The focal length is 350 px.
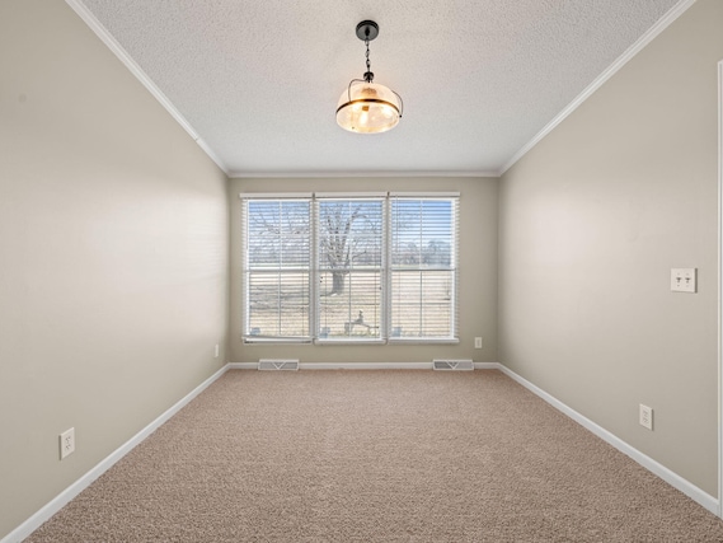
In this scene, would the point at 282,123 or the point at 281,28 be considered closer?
the point at 281,28

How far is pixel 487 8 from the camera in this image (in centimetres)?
181

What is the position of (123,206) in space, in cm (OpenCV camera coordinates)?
(-155, -42, 218)

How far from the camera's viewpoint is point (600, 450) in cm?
235

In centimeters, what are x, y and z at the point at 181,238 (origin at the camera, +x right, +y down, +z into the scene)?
(-161, -29, 301)

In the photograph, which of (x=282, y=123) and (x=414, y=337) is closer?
(x=282, y=123)

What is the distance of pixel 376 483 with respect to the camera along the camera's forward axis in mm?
1929

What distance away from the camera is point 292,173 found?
4.35 metres

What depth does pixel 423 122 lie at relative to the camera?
3070 mm

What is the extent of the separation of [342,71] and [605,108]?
6.04 feet

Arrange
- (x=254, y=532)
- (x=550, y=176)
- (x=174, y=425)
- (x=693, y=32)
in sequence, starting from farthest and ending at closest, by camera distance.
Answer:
1. (x=550, y=176)
2. (x=174, y=425)
3. (x=693, y=32)
4. (x=254, y=532)

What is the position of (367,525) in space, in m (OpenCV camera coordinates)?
(0.02, 1.18, 1.60)

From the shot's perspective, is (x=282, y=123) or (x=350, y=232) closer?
(x=282, y=123)

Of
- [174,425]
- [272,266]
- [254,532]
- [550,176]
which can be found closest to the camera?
[254,532]

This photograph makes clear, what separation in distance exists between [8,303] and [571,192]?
363 cm

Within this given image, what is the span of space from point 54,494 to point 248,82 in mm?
2635

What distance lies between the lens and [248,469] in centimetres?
204

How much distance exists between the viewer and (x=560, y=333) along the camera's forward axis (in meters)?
3.06

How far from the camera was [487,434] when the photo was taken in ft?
8.48

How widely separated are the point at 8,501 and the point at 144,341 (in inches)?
43.9

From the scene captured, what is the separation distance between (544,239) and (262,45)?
2.87 meters

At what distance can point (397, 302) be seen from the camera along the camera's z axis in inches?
176

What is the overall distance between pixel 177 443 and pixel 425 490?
5.57ft
